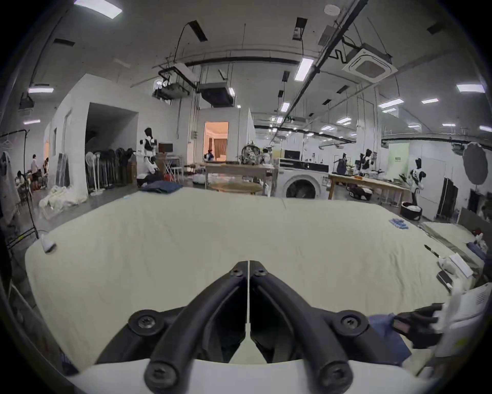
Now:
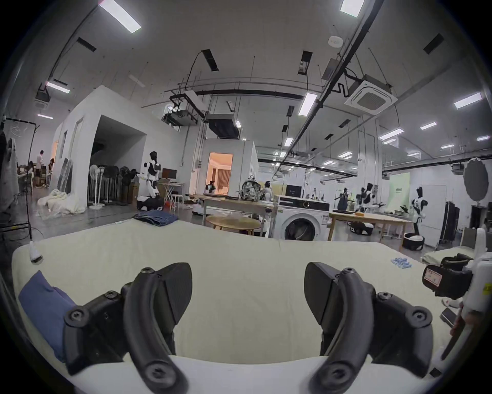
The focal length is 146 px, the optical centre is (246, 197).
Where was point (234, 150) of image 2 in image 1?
[229, 118]
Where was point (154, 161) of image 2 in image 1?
[150, 137]
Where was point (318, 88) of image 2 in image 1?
[315, 54]
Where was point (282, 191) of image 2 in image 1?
[280, 156]
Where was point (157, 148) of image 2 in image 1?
[150, 124]
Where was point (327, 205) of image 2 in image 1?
[327, 166]
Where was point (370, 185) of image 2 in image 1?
[369, 151]
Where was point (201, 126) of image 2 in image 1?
[194, 97]
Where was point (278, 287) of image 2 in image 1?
[286, 236]
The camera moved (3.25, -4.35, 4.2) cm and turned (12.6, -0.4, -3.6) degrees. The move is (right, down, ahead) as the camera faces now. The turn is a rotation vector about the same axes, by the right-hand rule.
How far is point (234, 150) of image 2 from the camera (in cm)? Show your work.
Match in image 1: (229, 118)
Lens distortion: too large to triangulate
Estimated depth ≈ 656.3 cm
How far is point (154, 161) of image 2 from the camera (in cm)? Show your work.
Match in image 1: (150, 137)
Lens distortion: too large to triangulate
Estimated depth ≈ 327.1 cm
